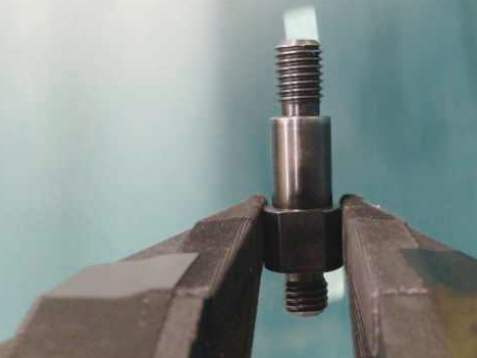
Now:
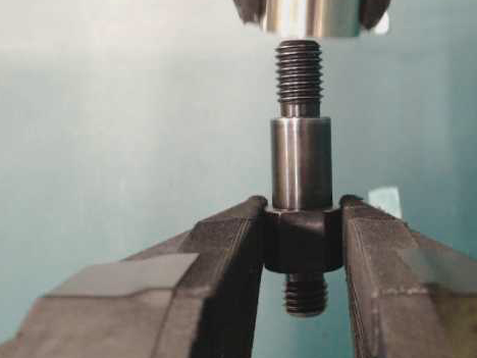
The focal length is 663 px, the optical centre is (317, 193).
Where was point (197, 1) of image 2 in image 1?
out of view
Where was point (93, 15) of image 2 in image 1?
out of view
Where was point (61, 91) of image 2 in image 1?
out of view
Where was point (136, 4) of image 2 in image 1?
out of view
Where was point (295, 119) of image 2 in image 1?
moved
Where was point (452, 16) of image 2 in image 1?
out of view
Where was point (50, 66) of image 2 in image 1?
out of view
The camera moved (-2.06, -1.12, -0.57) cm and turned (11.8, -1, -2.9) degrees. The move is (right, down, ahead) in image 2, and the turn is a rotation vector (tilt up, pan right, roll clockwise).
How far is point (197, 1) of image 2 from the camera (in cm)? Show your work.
Match in image 1: out of view, so can't triangulate
Depth by eye ~ 29.5 cm
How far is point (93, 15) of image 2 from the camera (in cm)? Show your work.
Match in image 1: out of view, so can't triangulate
Depth by eye ~ 29.3 cm
